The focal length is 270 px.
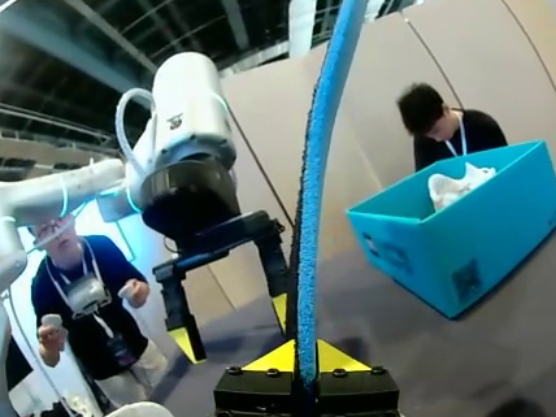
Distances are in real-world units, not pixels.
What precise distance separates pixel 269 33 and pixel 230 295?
17.817ft

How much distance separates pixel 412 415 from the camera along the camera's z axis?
18.0 cm

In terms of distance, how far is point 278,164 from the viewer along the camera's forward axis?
5.431 feet

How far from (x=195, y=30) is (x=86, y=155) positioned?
3.745 metres

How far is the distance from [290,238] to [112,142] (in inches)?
233.55

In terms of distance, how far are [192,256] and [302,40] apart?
5945 mm

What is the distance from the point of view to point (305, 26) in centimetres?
465.9

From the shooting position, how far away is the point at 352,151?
1.744m

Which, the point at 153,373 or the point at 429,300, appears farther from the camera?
the point at 153,373

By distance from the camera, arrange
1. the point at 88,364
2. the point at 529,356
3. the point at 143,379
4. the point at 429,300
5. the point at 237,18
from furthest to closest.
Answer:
the point at 237,18 > the point at 143,379 > the point at 88,364 > the point at 429,300 > the point at 529,356

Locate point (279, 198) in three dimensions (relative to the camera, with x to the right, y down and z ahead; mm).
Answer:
(11, -63, 1648)

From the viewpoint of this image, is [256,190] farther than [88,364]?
Yes

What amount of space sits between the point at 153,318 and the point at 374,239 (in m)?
2.056

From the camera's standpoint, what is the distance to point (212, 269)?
2.018 metres

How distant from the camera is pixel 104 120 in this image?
16.165 feet

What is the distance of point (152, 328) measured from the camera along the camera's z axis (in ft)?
6.288

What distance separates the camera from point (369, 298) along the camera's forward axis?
46.6 centimetres

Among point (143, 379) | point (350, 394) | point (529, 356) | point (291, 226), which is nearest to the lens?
point (350, 394)

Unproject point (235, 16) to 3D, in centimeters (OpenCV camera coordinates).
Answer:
(-91.5, -373.4, 430.2)

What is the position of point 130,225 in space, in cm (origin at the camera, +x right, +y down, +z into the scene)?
(-115.2, 9.9, 191.1)

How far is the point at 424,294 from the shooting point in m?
0.347

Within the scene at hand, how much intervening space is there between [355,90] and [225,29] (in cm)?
436.3
